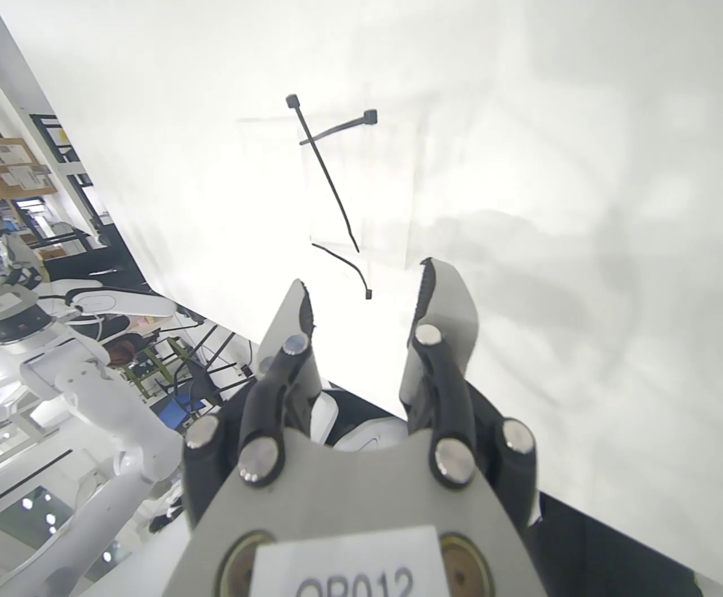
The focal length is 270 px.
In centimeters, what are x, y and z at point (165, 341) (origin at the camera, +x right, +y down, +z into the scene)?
(-286.8, 81.1, 358.0)

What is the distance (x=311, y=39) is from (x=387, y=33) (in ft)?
0.163

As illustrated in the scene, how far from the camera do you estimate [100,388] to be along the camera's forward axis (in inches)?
18.70

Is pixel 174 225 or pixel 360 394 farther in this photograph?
pixel 174 225

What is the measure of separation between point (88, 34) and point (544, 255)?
0.503 metres

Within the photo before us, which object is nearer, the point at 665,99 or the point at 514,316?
the point at 665,99

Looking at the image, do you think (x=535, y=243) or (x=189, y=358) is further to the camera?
(x=189, y=358)

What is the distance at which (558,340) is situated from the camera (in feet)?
0.445

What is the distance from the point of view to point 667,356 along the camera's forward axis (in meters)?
0.112

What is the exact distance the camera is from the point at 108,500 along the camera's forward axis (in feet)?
1.657

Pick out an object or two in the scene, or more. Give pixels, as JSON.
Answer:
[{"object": "clear sheet", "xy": [390, 186]}, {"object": "long tie", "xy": [330, 181]}, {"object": "short tie", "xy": [347, 261]}]

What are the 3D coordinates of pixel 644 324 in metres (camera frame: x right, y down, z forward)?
(0.123, 0.018, 0.112)

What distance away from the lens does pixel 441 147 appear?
12.8 cm

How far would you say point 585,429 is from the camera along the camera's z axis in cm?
14.7

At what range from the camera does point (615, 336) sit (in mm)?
120

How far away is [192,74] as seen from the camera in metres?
0.210

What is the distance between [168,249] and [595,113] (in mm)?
554

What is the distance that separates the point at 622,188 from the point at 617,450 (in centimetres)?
14.3
